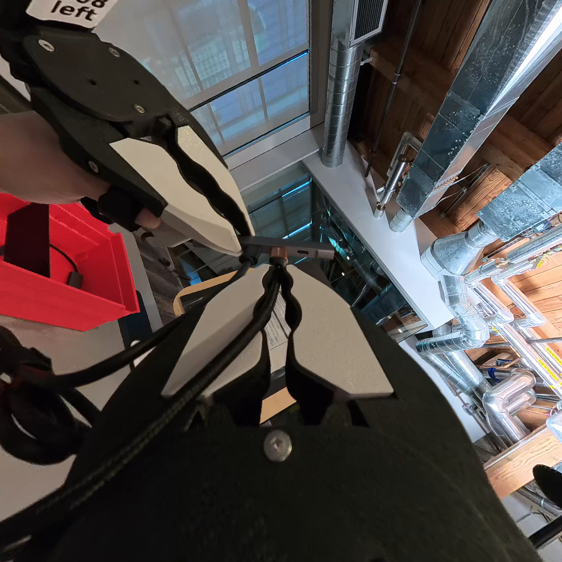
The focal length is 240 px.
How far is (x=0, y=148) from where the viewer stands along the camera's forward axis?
5.35 inches

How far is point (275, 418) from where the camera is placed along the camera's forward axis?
2.506 m

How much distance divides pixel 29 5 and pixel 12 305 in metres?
0.358

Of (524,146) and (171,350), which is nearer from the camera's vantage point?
(171,350)

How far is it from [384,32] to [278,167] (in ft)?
5.764

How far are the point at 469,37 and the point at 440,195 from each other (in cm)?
121.7

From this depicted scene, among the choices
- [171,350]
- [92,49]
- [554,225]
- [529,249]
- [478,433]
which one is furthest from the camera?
[478,433]

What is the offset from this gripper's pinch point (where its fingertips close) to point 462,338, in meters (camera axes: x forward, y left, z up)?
(2.377, -1.948, -0.622)

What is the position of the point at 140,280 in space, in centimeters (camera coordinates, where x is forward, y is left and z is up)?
(72.0, 43.0, 0.0)

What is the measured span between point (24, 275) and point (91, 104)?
0.273 meters

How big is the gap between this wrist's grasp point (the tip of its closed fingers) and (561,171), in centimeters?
210.1

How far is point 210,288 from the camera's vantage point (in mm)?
584

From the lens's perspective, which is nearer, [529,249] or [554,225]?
[554,225]

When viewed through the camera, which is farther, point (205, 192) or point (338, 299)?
point (205, 192)

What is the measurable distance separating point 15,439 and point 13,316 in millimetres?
396

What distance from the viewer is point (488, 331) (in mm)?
2362

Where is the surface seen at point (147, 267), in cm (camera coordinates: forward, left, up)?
(255.9, 144.7, 14.1)

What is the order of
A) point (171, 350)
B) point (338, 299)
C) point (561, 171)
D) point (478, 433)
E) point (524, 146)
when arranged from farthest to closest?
point (478, 433) → point (524, 146) → point (561, 171) → point (338, 299) → point (171, 350)

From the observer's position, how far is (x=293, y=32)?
255.5 centimetres

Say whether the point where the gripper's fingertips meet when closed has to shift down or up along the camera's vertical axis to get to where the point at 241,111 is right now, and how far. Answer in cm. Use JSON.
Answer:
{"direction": "up", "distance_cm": 213.8}

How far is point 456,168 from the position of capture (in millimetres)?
1962

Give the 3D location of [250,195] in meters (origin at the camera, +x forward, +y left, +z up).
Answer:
(3.750, 0.482, 1.357)

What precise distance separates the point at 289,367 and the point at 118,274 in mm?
533

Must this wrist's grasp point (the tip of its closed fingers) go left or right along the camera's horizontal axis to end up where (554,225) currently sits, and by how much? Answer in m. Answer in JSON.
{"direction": "right", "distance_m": 1.826}

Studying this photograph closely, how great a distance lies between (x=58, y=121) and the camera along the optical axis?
11.2cm

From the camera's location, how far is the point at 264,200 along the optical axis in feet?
15.037

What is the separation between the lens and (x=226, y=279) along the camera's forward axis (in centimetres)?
60.5
